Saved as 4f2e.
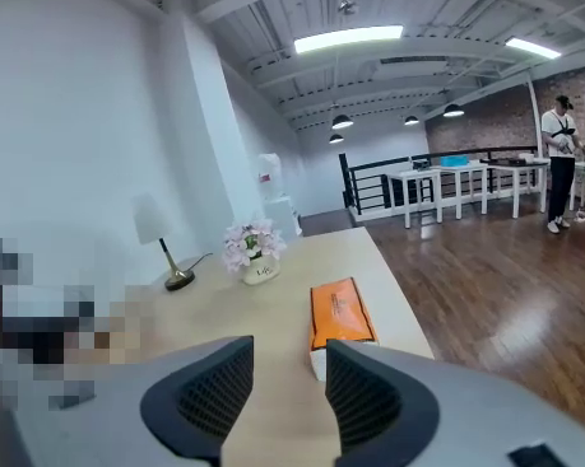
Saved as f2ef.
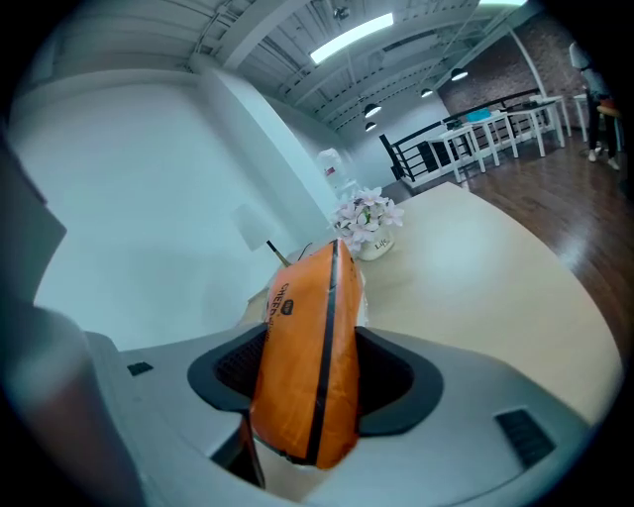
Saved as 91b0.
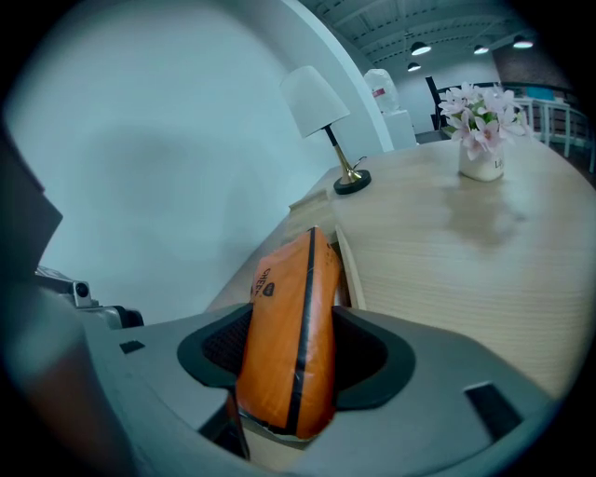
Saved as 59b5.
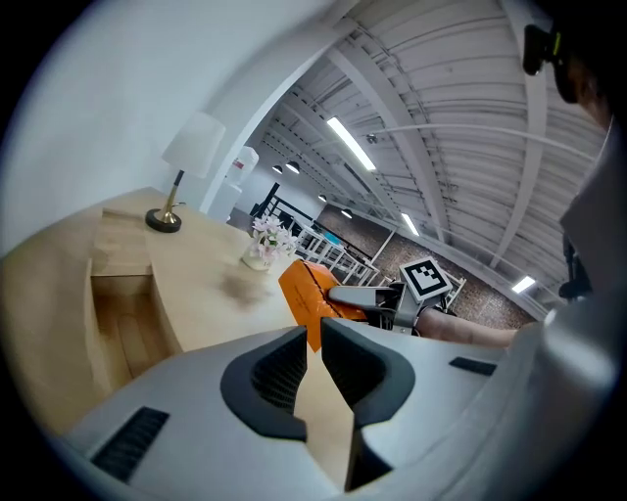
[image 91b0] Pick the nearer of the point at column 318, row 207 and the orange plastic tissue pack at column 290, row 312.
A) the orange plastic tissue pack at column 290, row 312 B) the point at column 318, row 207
A)
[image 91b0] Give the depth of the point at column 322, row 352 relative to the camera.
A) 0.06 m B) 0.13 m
A)
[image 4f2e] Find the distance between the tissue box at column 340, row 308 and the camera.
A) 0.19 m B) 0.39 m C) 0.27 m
C)
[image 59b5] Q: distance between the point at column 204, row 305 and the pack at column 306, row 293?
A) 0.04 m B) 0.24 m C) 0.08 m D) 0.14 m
B)
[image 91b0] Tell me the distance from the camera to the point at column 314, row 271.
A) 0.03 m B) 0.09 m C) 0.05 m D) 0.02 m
B)
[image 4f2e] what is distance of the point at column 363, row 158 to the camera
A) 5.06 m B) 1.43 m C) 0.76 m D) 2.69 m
A)
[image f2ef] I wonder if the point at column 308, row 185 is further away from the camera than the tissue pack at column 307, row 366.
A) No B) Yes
B)
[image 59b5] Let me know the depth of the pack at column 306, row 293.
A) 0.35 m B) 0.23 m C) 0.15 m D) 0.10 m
B)
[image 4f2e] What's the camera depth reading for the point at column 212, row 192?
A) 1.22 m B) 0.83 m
A)
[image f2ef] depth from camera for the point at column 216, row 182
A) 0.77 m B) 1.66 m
A)
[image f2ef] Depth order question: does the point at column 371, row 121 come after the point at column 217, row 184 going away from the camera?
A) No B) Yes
B)
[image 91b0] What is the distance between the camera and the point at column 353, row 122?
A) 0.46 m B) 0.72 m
B)
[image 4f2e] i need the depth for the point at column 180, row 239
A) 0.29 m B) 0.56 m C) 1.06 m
C)
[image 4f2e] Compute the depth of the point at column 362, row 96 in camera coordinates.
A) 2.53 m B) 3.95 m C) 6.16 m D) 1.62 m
B)
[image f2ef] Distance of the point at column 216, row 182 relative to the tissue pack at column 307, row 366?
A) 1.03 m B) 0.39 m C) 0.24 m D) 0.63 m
A)
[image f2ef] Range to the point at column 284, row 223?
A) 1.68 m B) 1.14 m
B)
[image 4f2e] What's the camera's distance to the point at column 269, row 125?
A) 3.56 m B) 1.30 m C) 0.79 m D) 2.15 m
A)
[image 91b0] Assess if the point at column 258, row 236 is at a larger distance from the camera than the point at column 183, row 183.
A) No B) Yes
B)
